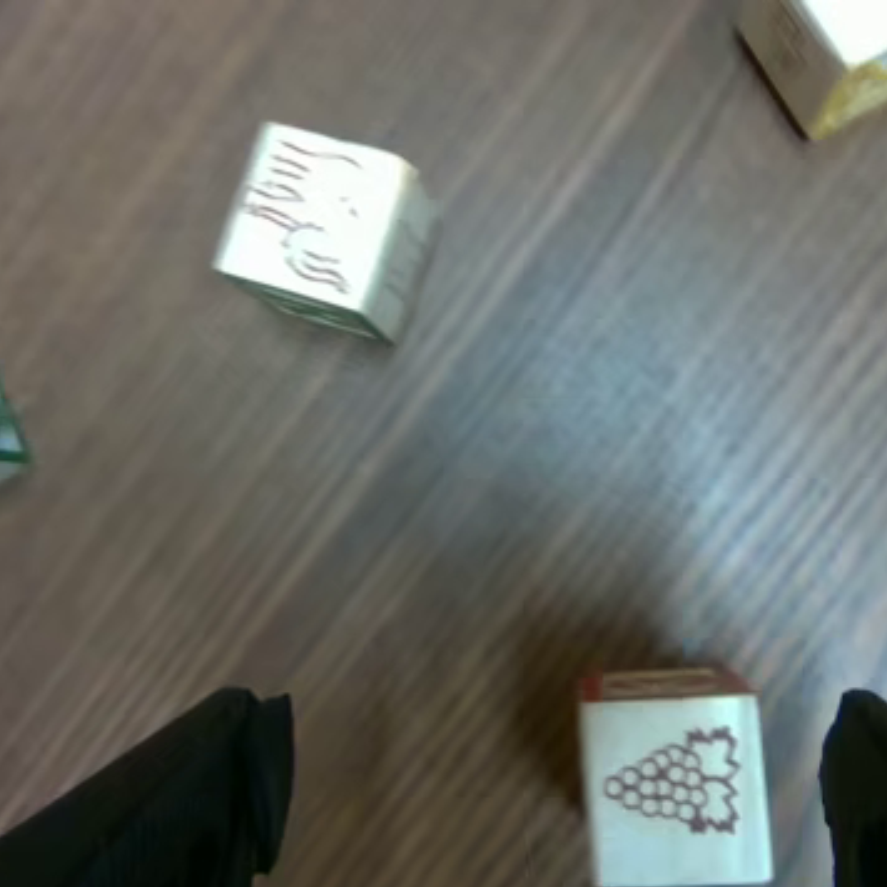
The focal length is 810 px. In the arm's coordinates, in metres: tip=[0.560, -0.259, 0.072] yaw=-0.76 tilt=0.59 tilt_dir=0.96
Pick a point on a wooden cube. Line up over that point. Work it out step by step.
Wooden cube: at (668, 723)
Going straight down, the gripper lands at: (556, 656)
Offset right in the picture ~ 0.021 m
Offset up in the picture ~ -0.008 m
Picture right, in the arm's axes = (cos(yaw), sin(yaw)) = (cos(-0.76), sin(-0.76)) = (0.725, -0.689)
Picture up, in the arm's axes = (-sin(yaw), cos(yaw)) = (0.689, 0.725)
Move = offset right * picture right + offset up * picture up = 0.021 * (0.725, -0.689) + (-0.008) * (0.689, 0.725) = (0.010, -0.020) m
Goal = tip + move = (0.560, -0.259) + (0.010, -0.020) = (0.570, -0.279) m
Length of the move = sqrt(0.010**2 + (-0.020)**2) = 0.022 m
Lined up before the move (within 0.02 m)? 0.022 >= 0.02, so no
